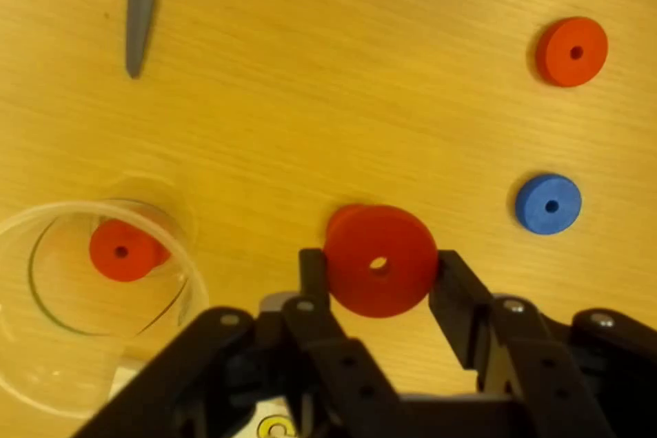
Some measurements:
What does the blue disc measure across?
3.9 cm.

I'm curious how wide the orange circle near [572, 45] is.
3.8 cm.

Quick one: depth of the orange circle near [572, 45]?
27.3 cm.

